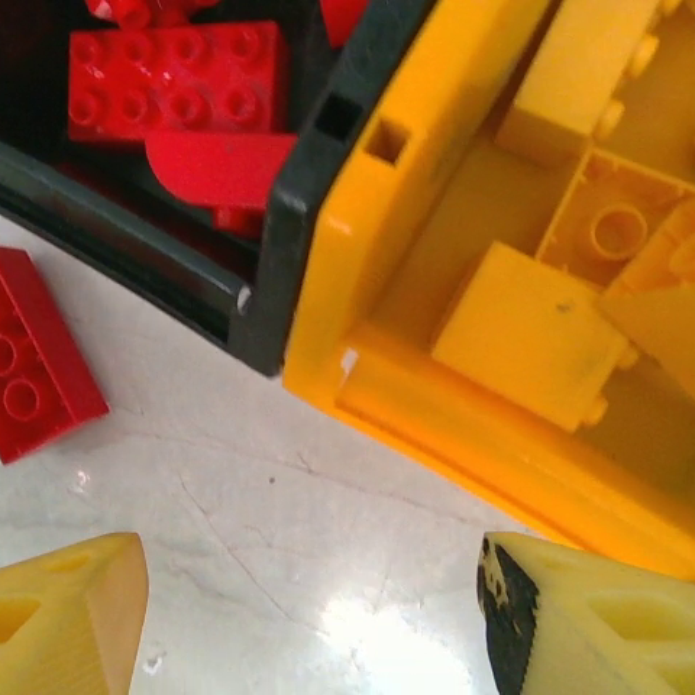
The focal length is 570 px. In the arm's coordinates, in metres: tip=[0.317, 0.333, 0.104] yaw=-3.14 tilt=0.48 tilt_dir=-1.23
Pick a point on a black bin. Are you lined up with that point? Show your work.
Black bin: pixel (280, 232)
Where the gripper would land: (357, 457)
Error right in the picture ≈ -0.008 m
Error up in the picture ≈ 0.057 m
Picture right, in the arm's axes = (cos(yaw), sin(yaw)) = (cos(-3.14), sin(-3.14)) = (-1.000, -0.002)
Picture up, in the arm's axes = (-sin(yaw), cos(yaw)) = (0.002, -1.000)
Move = error right × picture right + error up × picture up = -0.008 × (-1.000, -0.002) + 0.057 × (0.002, -1.000) = (0.008, -0.057) m
Goal = tip + move = (0.317, 0.333) + (0.008, -0.057) = (0.325, 0.276) m
Length of the move = √(0.008² + (-0.057)²) = 0.058 m
Lined up (within 0.02 m)? 0.058 ≥ 0.02, so no
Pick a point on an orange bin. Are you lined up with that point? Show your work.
Orange bin: pixel (403, 161)
Where the gripper would land: (357, 457)
Error right in the picture ≈ 0.015 m
Error up in the picture ≈ 0.066 m
Picture right, in the arm's axes = (cos(yaw), sin(yaw)) = (cos(-3.14), sin(-3.14)) = (-1.000, -0.002)
Picture up, in the arm's axes = (-sin(yaw), cos(yaw)) = (0.002, -1.000)
Move = error right × picture right + error up × picture up = 0.015 × (-1.000, -0.002) + 0.066 × (0.002, -1.000) = (-0.015, -0.066) m
Goal = tip + move = (0.317, 0.333) + (-0.015, -0.066) = (0.302, 0.267) m
Length of the move = √((-0.015)² + (-0.066)²) = 0.068 m
Lined up (within 0.02 m)? 0.068 ≥ 0.02, so no
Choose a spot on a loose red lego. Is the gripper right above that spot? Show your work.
Loose red lego: pixel (12, 352)
Where the gripper would land: (357, 457)
Error right in the picture ≈ -0.110 m
Error up in the picture ≈ 0.034 m
Picture right, in the arm's axes = (cos(yaw), sin(yaw)) = (cos(-3.14), sin(-3.14)) = (-1.000, -0.002)
Picture up, in the arm's axes = (-sin(yaw), cos(yaw)) = (0.002, -1.000)
Move = error right × picture right + error up × picture up = -0.110 × (-1.000, -0.002) + 0.034 × (0.002, -1.000) = (0.110, -0.034) m
Goal = tip + move = (0.317, 0.333) + (0.110, -0.034) = (0.427, 0.299) m
Length of the move = √(0.110² + (-0.034)²) = 0.115 m
Lined up (within 0.02 m)? 0.115 ≥ 0.02, so no
